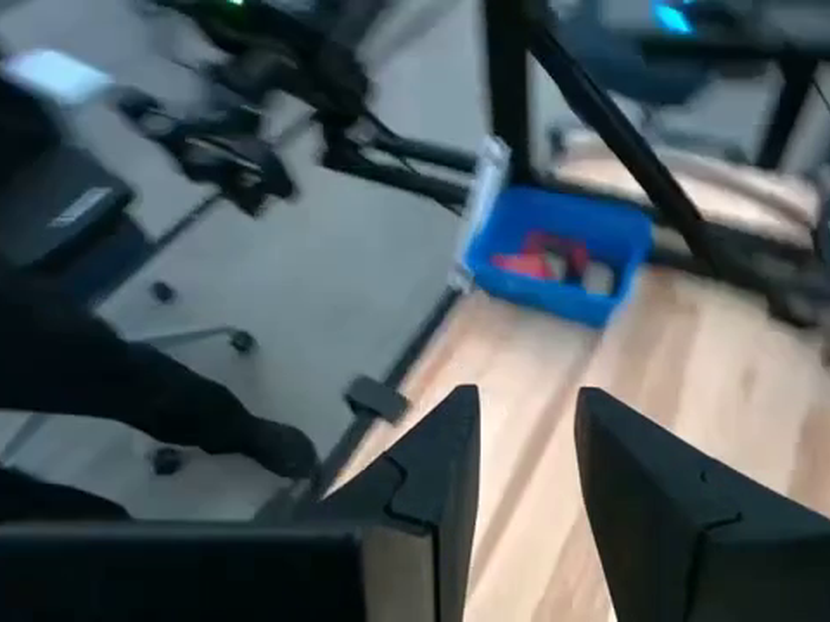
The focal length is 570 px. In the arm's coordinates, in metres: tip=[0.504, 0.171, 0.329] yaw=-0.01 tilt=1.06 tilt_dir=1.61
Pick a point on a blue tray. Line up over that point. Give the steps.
Blue tray: at (504, 277)
Going straight down, the gripper lands: below the image
Offset right in the image ~ -0.011 m
Offset up in the image ~ 0.307 m
Image right, in the arm's axes = (cos(yaw), sin(yaw)) = (cos(-0.01), sin(-0.01)) = (1.000, -0.010)
Image up, in the arm's axes = (-sin(yaw), cos(yaw)) = (0.010, 1.000)
Move = offset right * image right + offset up * image up = -0.011 * (1.000, -0.010) + 0.307 * (0.010, 1.000) = (-0.008, 0.307) m
New position = tip + move = (0.504, 0.171) + (-0.008, 0.307) = (0.496, 0.478) m
Distance to move = sqrt((-0.008)**2 + 0.307**2) = 0.307 m
Lined up before moving (within 0.02 m)? 0.307 >= 0.02, so no
